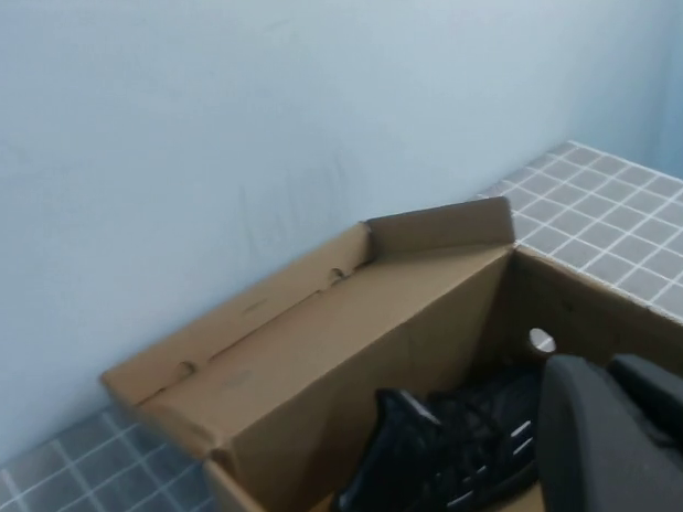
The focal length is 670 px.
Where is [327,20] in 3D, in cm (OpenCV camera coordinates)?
(-1.3, -21.5, 61.9)

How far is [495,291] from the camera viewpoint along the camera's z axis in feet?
1.98

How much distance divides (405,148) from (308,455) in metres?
0.38

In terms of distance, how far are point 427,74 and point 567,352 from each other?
0.34 m

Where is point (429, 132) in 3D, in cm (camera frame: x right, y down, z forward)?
(10.2, -14.2, 77.8)

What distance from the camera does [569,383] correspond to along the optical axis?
0.318 feet

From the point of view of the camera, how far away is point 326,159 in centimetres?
68.8

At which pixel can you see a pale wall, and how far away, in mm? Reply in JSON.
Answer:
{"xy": [266, 103], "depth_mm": 613}

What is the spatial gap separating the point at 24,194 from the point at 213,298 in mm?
215

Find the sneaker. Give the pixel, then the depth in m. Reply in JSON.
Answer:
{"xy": [455, 456], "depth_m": 0.475}

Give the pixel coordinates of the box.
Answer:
[320, 345]

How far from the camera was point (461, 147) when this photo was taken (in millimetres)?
829

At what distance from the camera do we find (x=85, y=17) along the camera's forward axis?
0.48 metres

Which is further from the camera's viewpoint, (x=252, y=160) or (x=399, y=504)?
(x=252, y=160)

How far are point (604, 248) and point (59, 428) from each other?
62.0 cm

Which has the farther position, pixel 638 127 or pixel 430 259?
pixel 638 127

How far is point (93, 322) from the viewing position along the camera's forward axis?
59.2 centimetres

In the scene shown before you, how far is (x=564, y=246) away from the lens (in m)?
0.81

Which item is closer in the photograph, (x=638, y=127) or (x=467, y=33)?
(x=467, y=33)

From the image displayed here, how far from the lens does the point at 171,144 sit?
56.6 cm
